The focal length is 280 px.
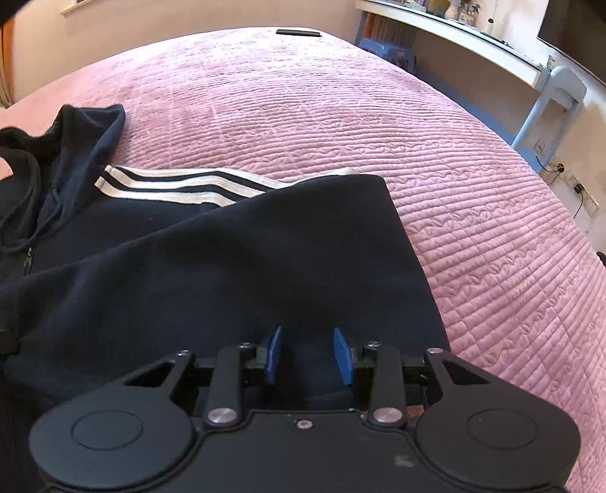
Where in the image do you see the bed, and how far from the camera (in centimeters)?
(378, 125), 36.8 centimeters

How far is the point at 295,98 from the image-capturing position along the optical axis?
1.316ft

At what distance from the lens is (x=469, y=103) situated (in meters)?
1.35

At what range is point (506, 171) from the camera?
13.95 inches

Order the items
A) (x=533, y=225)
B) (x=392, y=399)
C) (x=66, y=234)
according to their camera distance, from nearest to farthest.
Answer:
(x=392, y=399), (x=66, y=234), (x=533, y=225)

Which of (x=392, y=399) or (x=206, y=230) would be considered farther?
(x=206, y=230)

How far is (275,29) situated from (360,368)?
1.24 metres

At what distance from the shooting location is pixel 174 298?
5.99 inches

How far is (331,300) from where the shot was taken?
161 mm

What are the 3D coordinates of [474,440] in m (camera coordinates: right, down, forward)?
(0.035, 0.036, 0.043)

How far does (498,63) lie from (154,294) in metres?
1.29

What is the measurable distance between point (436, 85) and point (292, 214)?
6.755 ft

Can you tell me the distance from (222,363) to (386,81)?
26.00 inches

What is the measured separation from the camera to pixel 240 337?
0.477 ft

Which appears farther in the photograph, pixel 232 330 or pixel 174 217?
pixel 174 217

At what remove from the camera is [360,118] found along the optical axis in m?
0.38

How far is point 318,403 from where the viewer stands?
5.25 inches

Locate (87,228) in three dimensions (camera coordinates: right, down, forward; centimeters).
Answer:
(-20.6, -3.5, 20.5)

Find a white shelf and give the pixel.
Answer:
(454, 30)
